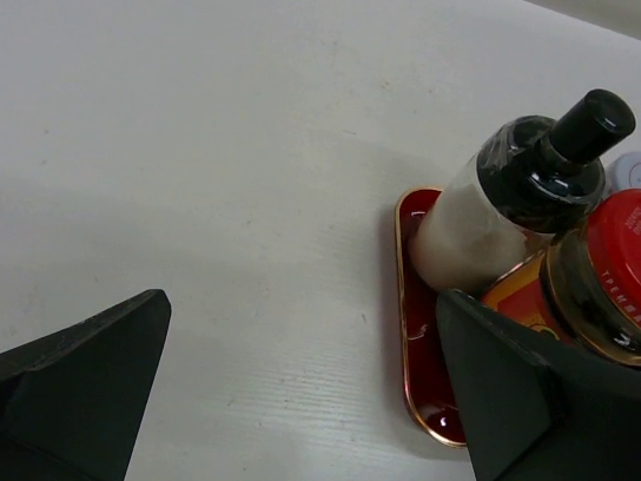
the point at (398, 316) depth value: 285 millimetres
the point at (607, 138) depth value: 192 millimetres
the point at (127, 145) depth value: 298 millimetres
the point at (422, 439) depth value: 253 millimetres
